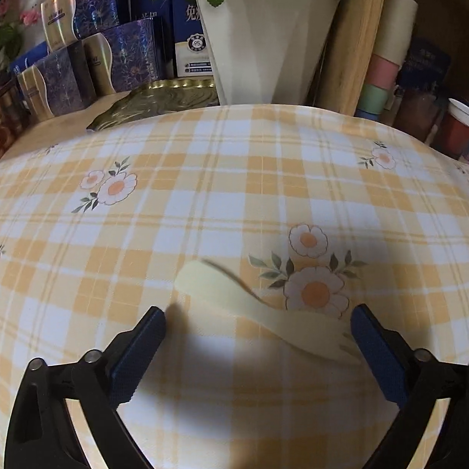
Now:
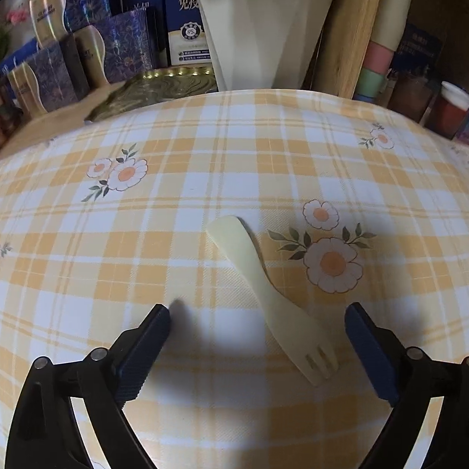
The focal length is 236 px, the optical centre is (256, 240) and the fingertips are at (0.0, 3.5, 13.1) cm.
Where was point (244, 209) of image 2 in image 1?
[226, 231]
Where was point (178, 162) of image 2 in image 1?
[166, 178]
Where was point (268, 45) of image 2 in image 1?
[268, 58]
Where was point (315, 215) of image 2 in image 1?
[302, 241]
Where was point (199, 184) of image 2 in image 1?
[184, 203]
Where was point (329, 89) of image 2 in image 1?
[331, 106]
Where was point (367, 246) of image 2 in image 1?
[356, 276]
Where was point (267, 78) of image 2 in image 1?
[267, 92]
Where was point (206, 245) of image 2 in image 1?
[183, 268]
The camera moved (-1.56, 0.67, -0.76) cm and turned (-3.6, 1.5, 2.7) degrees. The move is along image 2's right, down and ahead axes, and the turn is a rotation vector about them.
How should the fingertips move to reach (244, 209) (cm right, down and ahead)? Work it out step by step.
Match in image 1: (226, 231)
Lens distortion: small
Without the rotation = (226, 231) rotated by (3.6, -1.5, -2.7) degrees = (219, 218)
Disparity in x = 219 - 244 = -25 px
Pixels from centre = 219 - 256 = -37 px
Depth = (focal length * move right - pixels from centre * move ahead) / disparity = (236 * (-1.56) - (-37) * (-0.76)) / (-25) = (-368.16 - 28.12) / (-25) = -396.28 / (-25) = 15.9 cm
Right of the camera = (x - centre x) * depth / focal length = (244 - 256) * 15.9 / 236 = -0.8 cm
Down from the camera = (y - centre y) * depth / focal length = (209 - 240) * 15.9 / 236 = -2.1 cm
Offset = (right, down, depth) - fingertips = (-0.8, -2.1, 15.9) - (0.0, 3.5, 13.1) = (-0.8, -5.6, 2.8) cm
Between the fingers? no
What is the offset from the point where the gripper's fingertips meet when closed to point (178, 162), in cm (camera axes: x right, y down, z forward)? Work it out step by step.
Match in image 1: (166, 178)
Lens distortion: small
Without the rotation = (166, 178) rotated by (3.6, -1.5, -2.7) degrees = (154, 166)
Disparity in x = 154 - 178 = -24 px
Pixels from centre = 154 - 256 = -102 px
Depth = (focal length * move right - pixels from centre * move ahead) / disparity = (236 * (-1.56) - (-102) * (-0.76)) / (-24) = (-368.16 - 77.52) / (-24) = -445.68 / (-24) = 18.6 cm
Right of the camera: about -6.7 cm
Down from the camera: about -6.6 cm
Offset = (right, down, depth) - fingertips = (-6.7, -6.6, 18.6) - (0.0, 3.5, 13.1) = (-6.7, -10.1, 5.5) cm
Between the fingers? no
